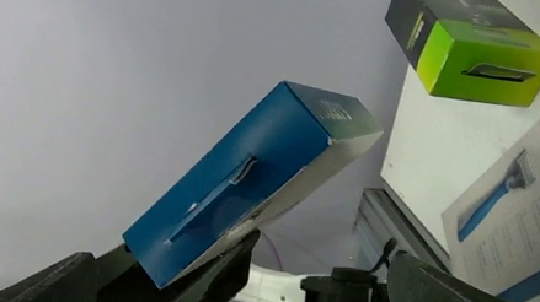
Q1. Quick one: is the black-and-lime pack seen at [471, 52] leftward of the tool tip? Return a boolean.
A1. false

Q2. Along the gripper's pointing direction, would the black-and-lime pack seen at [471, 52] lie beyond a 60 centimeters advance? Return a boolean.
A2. false

